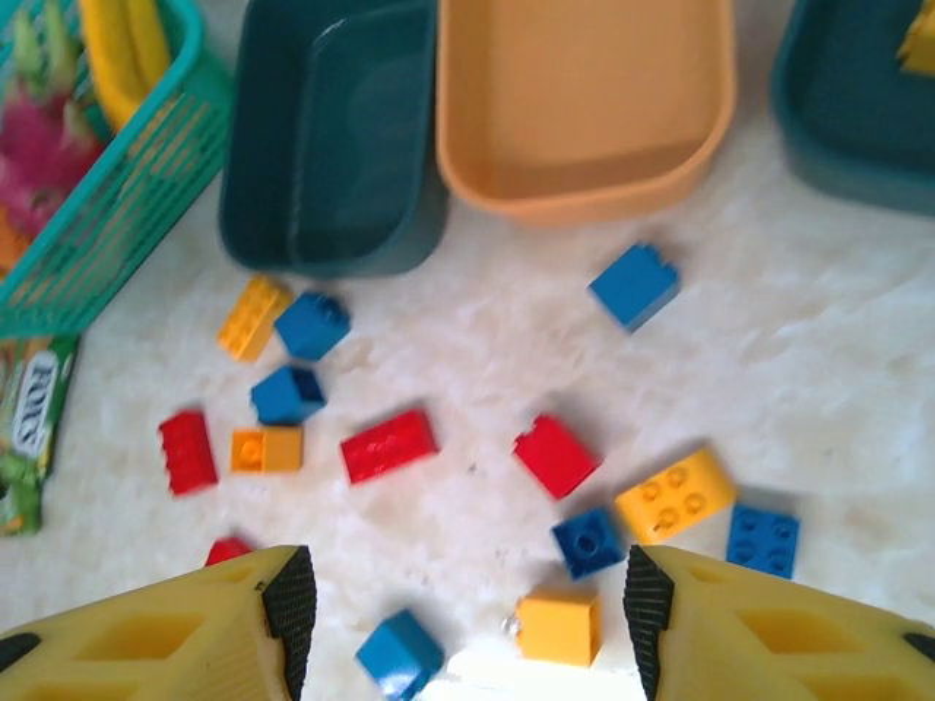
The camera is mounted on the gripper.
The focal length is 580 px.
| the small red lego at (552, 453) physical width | 0.039 m |
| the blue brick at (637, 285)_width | 0.041 m |
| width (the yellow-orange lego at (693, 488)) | 0.032 m |
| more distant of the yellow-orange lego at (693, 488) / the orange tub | The orange tub |
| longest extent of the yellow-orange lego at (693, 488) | 0.059 m |
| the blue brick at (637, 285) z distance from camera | 0.322 m |
